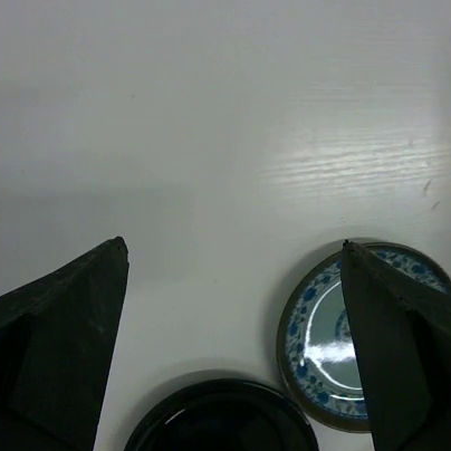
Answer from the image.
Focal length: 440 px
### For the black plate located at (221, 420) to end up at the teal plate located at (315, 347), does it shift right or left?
right

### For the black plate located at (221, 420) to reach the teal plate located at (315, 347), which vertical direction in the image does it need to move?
up

